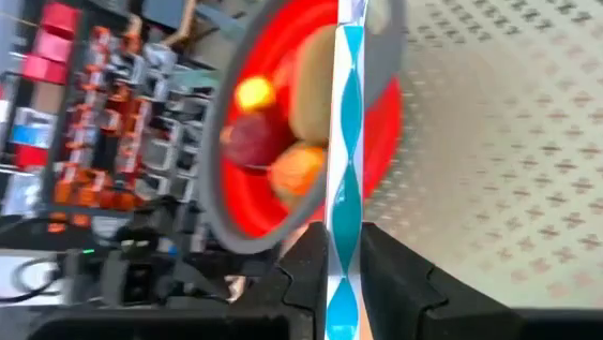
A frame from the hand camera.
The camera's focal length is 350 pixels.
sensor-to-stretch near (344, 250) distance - 96 mm
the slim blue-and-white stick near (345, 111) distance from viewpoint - 101 mm
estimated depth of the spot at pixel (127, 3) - 1937 mm
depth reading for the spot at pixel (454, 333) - 47 mm
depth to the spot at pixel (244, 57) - 312 mm
